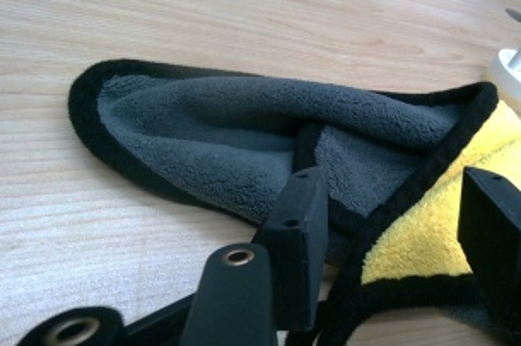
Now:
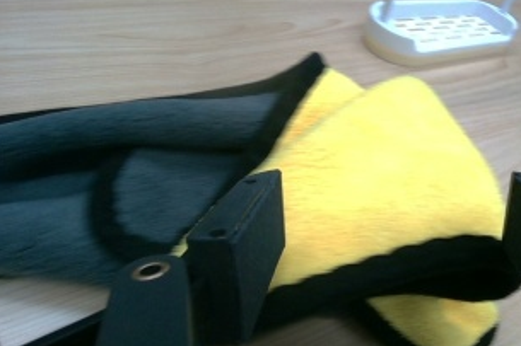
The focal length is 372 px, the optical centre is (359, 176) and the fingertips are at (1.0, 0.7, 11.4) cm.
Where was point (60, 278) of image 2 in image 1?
[254, 220]
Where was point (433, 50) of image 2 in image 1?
out of view
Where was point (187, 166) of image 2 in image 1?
[365, 151]
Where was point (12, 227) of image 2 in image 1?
[237, 165]
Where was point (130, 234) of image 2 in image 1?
[334, 198]
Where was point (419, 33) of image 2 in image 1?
out of view
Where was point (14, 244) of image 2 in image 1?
[234, 180]
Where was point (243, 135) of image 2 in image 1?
[423, 137]
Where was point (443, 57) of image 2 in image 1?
out of view
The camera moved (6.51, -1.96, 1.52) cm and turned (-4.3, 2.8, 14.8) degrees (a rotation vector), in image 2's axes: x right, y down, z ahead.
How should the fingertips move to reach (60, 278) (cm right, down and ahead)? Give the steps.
In image 1: (254, 220)
Lens distortion: small
With the camera's turn undone = (254, 220) rotated by (4.3, -2.8, -14.8) degrees = (247, 220)
Parallax in x = 247 - 60 = 187 px
Pixels from centre = 247 - 359 = -112 px
Depth = (focal length · move right - pixels from centre · move ahead) / parallax = (372 · 6.51 - (-112) · 1.52) / 187 = (2421.72 - (-170.24)) / 187 = 2591.96 / 187 = 13.9 cm
Right of the camera ≈ -11.3 cm
Down from the camera ≈ 3.9 cm
From the fingertips = (right, down, depth) - fingertips = (-11.3, 3.9, 13.9) - (1.0, 0.7, 11.4) = (-12.3, 3.2, 2.5) cm
Between the fingers? no
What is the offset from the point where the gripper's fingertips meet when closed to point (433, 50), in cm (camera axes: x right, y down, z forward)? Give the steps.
In image 1: out of view, so can't triangulate
Depth ≈ 31.2 cm
Right of the camera = (x - centre x) · depth / focal length = (433 - 359) · 31.2 / 372 = 6.2 cm
Down from the camera = (y - centre y) · depth / focal length = (50 - 176) · 31.2 / 372 = -10.6 cm
From the fingertips = (right, down, depth) - fingertips = (6.2, -10.6, 31.2) - (1.0, 0.7, 11.4) = (5.2, -11.3, 19.8) cm
Between the fingers? no
